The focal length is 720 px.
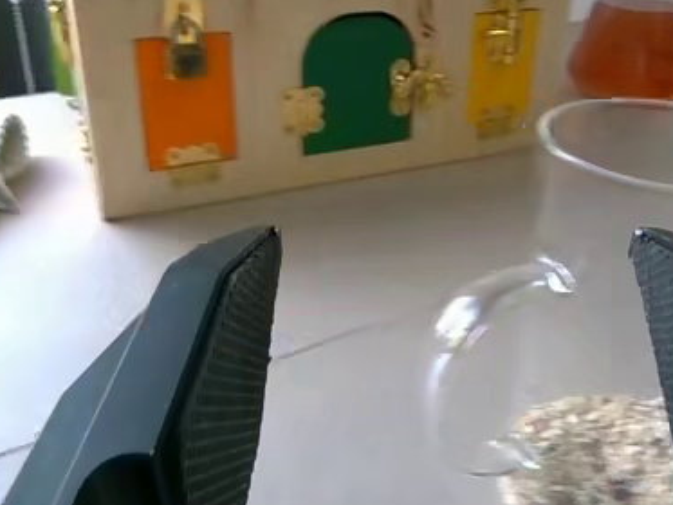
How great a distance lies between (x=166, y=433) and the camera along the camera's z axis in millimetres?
63

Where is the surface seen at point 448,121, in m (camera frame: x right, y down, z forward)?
(0.070, -0.082, 0.435)

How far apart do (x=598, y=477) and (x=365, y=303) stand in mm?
132

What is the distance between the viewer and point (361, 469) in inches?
9.46

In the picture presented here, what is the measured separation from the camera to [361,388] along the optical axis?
274mm

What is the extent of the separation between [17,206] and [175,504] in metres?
0.367

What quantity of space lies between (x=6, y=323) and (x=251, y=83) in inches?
6.42

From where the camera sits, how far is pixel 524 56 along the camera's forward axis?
17.12 inches

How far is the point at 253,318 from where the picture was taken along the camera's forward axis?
0.089m

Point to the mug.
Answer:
[621, 293]

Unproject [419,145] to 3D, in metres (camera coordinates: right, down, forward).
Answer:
(0.052, -0.067, 0.434)

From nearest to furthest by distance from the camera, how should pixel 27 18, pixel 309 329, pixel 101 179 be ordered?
pixel 309 329 → pixel 101 179 → pixel 27 18

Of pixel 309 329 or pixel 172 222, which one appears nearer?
pixel 309 329

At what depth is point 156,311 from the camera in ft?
0.255

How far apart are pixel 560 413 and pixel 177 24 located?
0.245m

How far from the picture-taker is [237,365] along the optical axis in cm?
8.1

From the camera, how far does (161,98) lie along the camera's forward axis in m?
0.357

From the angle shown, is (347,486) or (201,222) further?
(201,222)
